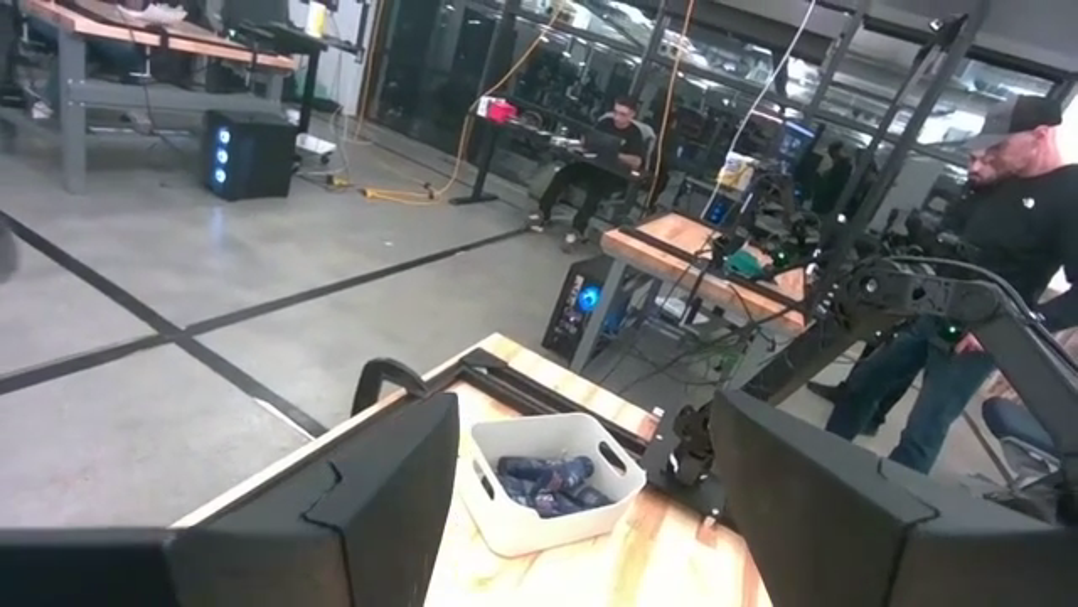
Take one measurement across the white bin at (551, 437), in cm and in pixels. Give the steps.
True size ≈ 15.3 cm
Edges: (536, 418), (567, 542)
Size in pixels = sqrt((567 - 536)^2 + (542 - 418)^2) = 128 px
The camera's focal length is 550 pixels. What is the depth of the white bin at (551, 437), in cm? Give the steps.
Depth = focal length * true size / size in pixels = 550 * 15.3 / 128 = 65.7 cm
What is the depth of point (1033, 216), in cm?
164.7
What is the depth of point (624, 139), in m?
4.46
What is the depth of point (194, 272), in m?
2.54
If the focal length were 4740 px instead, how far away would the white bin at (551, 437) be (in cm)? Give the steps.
Depth = focal length * true size / size in pixels = 4740 * 15.3 / 128 = 566.6 cm
